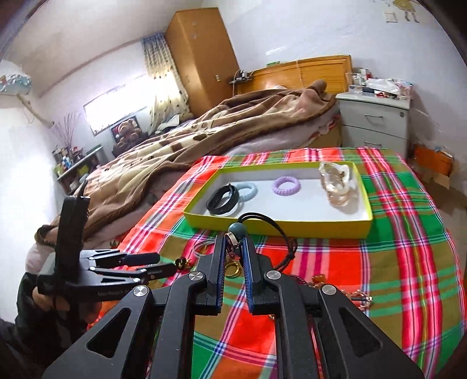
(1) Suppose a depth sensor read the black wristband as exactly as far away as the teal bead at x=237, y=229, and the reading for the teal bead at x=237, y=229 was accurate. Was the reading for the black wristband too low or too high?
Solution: Too low
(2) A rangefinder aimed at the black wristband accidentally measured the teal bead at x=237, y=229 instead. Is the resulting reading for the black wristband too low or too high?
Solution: Too low
